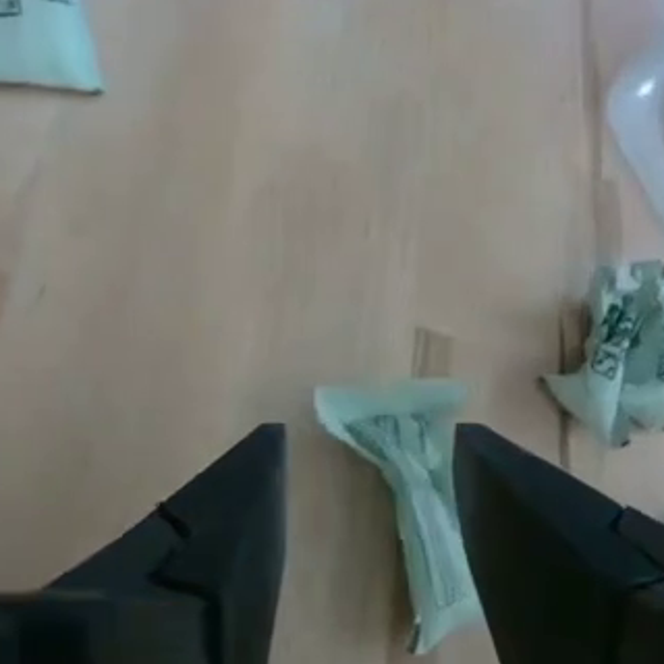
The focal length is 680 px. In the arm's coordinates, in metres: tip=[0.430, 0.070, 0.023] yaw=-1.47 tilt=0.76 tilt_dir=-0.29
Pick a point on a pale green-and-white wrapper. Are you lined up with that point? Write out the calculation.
Pale green-and-white wrapper: at (9, 30)
Where the gripper would land, going straight down: (313, 485)
Gap right in the picture ≈ -0.070 m
Gap up in the picture ≈ 0.085 m
Picture right, in the arm's axes = (cos(yaw), sin(yaw)) = (cos(-1.47), sin(-1.47)) = (0.101, -0.995)
Picture up, in the arm's axes = (-sin(yaw), cos(yaw)) = (0.995, 0.101)
Move = gap right · picture right + gap up · picture up = -0.070 · (0.101, -0.995) + 0.085 · (0.995, 0.101) = (0.078, 0.078) m
Goal = tip + move = (0.430, 0.070) + (0.078, 0.078) = (0.508, 0.148) m
Length of the move = √(0.078² + 0.078²) = 0.110 m
Lined up (within 0.02 m)? 0.110 ≥ 0.02, so no
